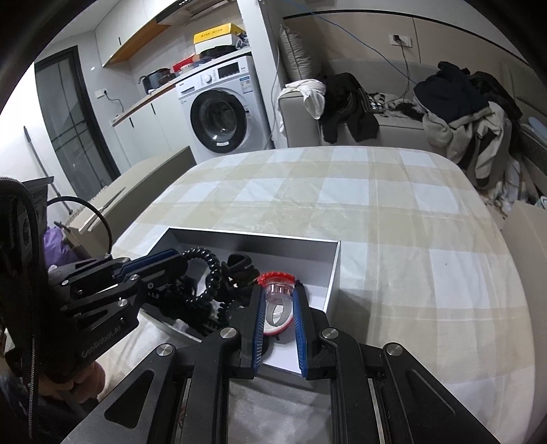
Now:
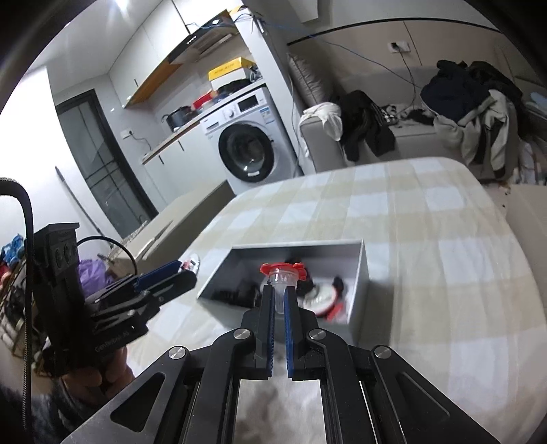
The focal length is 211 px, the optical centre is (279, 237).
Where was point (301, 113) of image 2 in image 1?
[282, 87]
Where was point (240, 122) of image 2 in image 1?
[217, 89]
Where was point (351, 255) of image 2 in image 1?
[323, 256]
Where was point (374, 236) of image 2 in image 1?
[350, 232]
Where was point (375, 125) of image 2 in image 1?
[360, 110]
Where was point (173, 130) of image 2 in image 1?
[147, 92]
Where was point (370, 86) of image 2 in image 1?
[361, 72]
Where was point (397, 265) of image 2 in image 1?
[377, 274]
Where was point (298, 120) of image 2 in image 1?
[278, 93]
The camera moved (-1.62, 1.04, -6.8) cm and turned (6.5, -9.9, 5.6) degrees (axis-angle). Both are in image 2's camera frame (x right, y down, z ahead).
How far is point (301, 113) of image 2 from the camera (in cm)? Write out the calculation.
Same point in image 1: (282, 87)
Lens distortion: too large to triangulate
Depth ≈ 119.6 cm
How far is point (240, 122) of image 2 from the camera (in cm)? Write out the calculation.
Same point in image 1: (217, 89)
Lens distortion: too large to triangulate
Depth ≈ 127.3 cm
